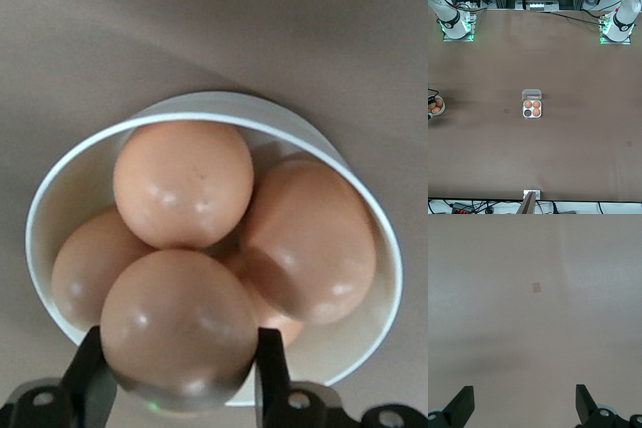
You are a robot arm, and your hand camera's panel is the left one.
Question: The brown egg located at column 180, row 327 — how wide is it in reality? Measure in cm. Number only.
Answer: 4.2

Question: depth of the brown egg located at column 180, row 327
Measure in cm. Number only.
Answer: 13.1

